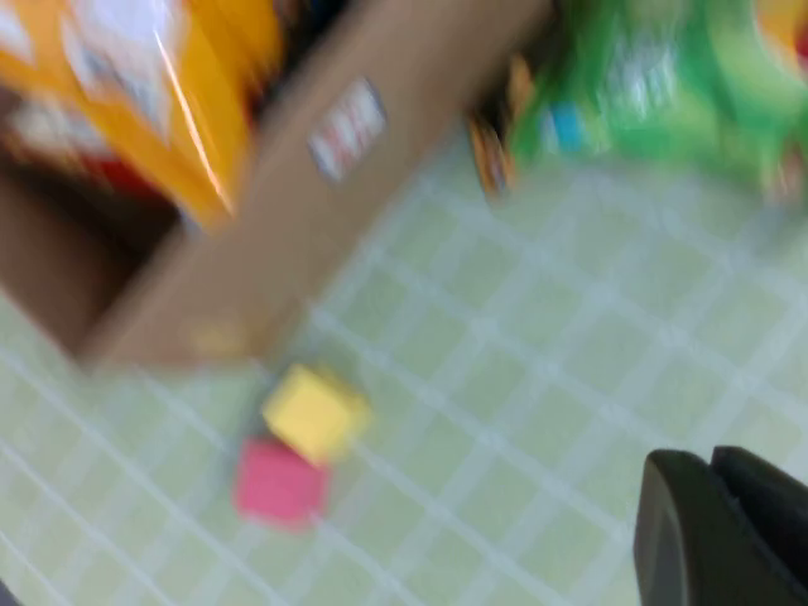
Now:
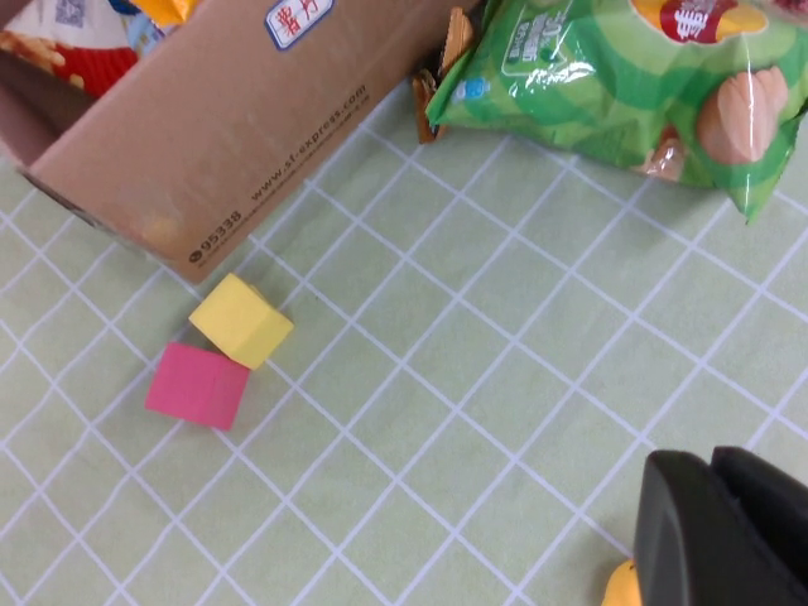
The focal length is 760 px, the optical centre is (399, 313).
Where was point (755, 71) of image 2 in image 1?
out of view
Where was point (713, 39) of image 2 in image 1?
out of view
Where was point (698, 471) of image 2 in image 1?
on the gripper
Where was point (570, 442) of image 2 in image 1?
hidden
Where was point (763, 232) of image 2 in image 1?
out of view
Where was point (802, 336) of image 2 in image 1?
out of view
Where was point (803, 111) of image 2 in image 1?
out of view
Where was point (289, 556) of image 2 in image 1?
out of view
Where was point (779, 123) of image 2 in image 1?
out of view
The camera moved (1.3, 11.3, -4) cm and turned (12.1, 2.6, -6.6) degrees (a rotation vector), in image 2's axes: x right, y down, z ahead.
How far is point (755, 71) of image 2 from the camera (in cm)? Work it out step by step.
Same point in image 1: out of view, so can't triangulate
Depth by eye ≈ 35.1 cm
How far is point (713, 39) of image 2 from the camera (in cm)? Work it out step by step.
Same point in image 1: out of view, so can't triangulate
Depth by eye ≈ 35.4 cm
